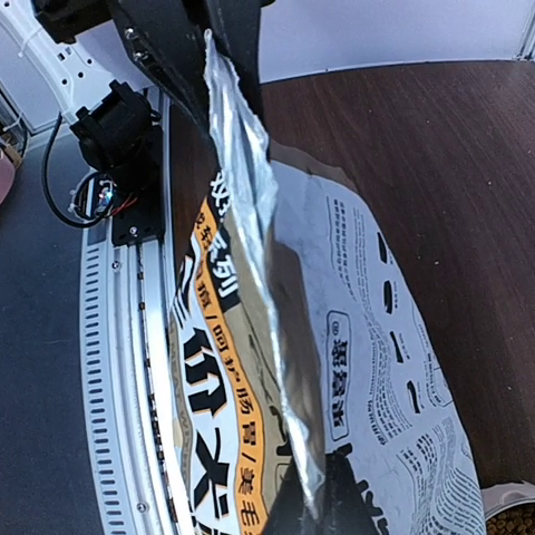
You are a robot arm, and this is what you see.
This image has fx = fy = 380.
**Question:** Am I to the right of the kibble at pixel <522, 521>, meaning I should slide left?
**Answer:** nope

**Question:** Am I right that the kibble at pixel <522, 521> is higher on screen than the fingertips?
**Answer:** nope

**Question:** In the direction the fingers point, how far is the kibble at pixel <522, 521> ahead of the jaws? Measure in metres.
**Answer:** 0.072

